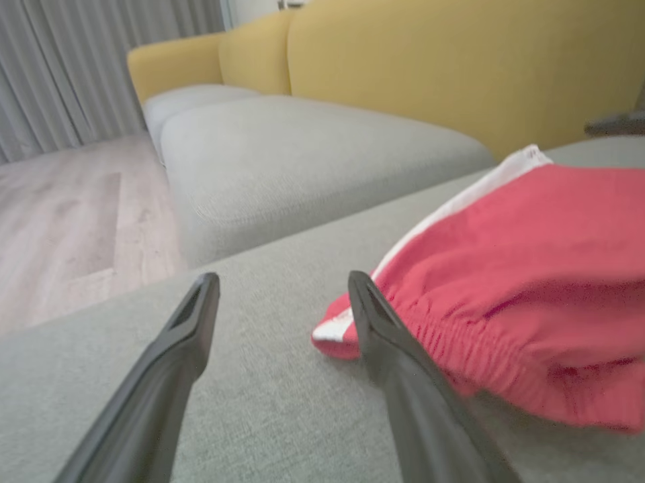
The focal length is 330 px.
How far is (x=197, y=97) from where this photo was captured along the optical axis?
1.630m

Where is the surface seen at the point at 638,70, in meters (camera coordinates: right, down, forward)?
(0.587, -0.318, 0.657)

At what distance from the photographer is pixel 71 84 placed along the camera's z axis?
2.590 meters

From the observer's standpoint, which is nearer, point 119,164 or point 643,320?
point 643,320

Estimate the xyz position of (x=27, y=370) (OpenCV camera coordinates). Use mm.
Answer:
(-195, 86, 188)

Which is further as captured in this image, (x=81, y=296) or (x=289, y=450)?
(x=81, y=296)

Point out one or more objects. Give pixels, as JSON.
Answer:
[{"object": "garment", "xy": [523, 268]}]

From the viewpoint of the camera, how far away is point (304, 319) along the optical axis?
0.676 feet

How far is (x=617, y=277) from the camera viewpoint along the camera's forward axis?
0.153m

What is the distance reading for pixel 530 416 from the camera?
0.475ft

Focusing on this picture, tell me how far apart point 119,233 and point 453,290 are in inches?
52.63

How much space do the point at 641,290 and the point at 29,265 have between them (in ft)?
4.853

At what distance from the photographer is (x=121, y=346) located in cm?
20.0

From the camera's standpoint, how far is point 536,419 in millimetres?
144

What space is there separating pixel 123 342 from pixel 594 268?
264 mm

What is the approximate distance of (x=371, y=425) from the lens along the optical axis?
0.144m

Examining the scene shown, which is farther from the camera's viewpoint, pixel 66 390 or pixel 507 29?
pixel 507 29

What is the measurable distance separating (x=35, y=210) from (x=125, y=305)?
1.816m
